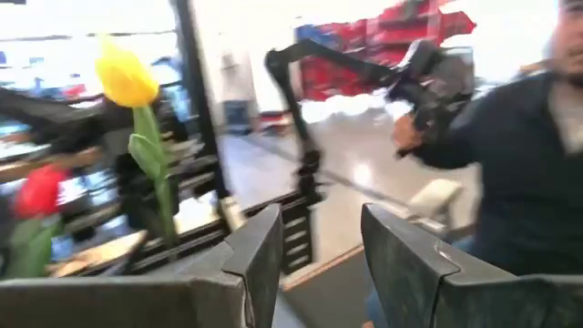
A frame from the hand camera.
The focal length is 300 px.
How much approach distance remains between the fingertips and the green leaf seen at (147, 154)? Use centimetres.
Around 22.0 centimetres to go.
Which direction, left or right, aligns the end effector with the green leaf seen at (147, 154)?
Left, as far as I can tell.
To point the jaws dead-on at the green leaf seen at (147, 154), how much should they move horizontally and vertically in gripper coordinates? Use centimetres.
Move 17.8 centimetres to the left and 4.5 centimetres down.
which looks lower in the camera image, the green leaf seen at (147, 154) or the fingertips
In the camera image, the fingertips appear lower than the green leaf seen at (147, 154).
